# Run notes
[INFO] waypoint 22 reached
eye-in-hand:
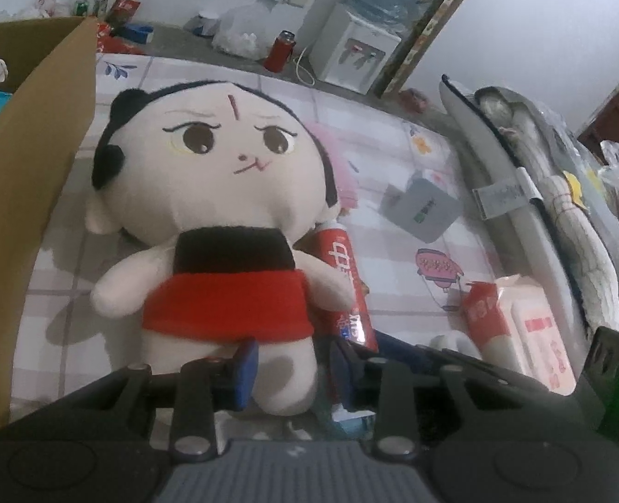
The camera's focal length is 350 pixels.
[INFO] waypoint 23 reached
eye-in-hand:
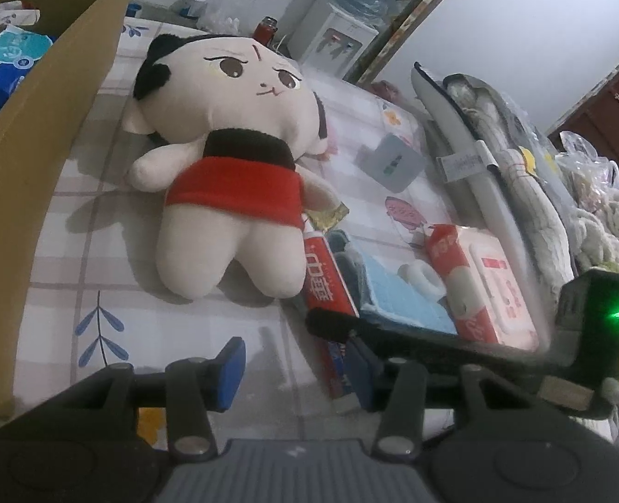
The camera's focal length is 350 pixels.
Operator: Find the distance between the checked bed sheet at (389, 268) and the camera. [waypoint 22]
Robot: about 328 mm
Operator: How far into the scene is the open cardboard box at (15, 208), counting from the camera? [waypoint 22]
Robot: about 153 mm
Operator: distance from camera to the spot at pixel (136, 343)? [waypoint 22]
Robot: about 196 mm
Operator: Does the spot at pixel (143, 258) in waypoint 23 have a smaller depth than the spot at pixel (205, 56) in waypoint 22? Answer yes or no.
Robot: yes
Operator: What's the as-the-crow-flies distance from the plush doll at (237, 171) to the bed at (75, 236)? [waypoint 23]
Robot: about 128 mm
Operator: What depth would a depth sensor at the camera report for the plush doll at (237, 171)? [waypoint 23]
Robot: about 208 mm
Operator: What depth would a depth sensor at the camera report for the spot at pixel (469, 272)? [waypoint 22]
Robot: about 382 mm
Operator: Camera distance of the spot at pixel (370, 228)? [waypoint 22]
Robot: about 350 mm
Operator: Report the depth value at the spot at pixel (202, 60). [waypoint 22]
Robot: about 1188 mm
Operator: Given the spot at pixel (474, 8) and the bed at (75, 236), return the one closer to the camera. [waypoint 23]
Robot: the bed at (75, 236)
